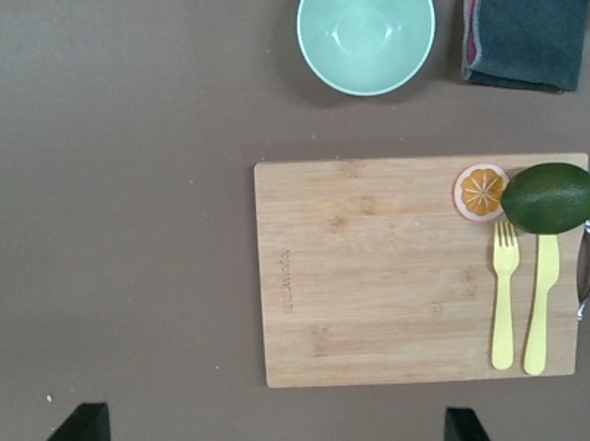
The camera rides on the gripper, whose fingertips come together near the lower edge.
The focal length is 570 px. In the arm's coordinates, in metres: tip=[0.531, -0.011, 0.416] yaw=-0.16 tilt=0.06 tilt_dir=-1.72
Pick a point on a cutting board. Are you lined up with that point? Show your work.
Cutting board: pixel (380, 281)
Going straight down, the gripper lands at: (304, 203)
Gap right in the picture ≈ 0.076 m
Gap up in the picture ≈ -0.082 m
Picture right, in the arm's axes = (cos(yaw), sin(yaw)) = (cos(-0.16), sin(-0.16)) = (0.987, -0.159)
Picture up, in the arm's axes = (-sin(yaw), cos(yaw)) = (0.159, 0.987)
Move = gap right × picture right + gap up × picture up = 0.076 × (0.987, -0.159) + (-0.082) × (0.159, 0.987) = (0.062, -0.093) m
Target = tip + move = (0.531, -0.011) + (0.062, -0.093) = (0.593, -0.104) m
Distance to move = √(0.062² + (-0.093)²) = 0.112 m
Lined up (within 0.02 m)? 0.112 ≥ 0.02, so no
